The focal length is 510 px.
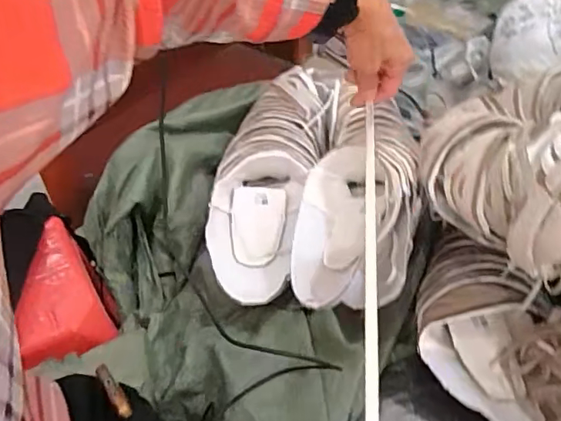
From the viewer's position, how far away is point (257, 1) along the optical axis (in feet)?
1.197

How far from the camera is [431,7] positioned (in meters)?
1.773

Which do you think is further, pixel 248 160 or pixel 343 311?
pixel 248 160

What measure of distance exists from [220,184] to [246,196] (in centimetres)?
4.7

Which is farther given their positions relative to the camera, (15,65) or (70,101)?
(70,101)

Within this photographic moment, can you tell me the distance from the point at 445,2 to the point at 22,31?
1944mm

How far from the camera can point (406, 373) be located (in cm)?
71.7

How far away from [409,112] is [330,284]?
614 mm

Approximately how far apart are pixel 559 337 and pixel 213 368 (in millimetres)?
443

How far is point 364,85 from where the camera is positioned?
0.531m

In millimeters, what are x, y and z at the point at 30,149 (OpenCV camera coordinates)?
(-110, -27, 223)

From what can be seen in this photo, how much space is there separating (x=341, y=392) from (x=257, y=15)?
1.643 feet

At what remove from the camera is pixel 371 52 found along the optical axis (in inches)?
18.41

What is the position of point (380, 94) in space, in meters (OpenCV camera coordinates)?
(0.104, -0.121, 0.532)

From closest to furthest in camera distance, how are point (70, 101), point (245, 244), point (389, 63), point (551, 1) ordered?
1. point (70, 101)
2. point (389, 63)
3. point (245, 244)
4. point (551, 1)

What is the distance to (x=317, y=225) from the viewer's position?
2.426 ft

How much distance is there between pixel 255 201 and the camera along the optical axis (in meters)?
0.802

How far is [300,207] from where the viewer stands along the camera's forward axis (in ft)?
2.517

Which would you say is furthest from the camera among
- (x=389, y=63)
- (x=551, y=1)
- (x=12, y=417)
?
(x=551, y=1)

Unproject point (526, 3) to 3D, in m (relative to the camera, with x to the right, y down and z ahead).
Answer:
(0.637, -0.535, 1.317)

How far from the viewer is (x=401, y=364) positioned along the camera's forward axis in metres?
0.728

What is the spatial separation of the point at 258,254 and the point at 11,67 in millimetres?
571

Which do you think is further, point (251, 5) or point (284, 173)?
point (284, 173)
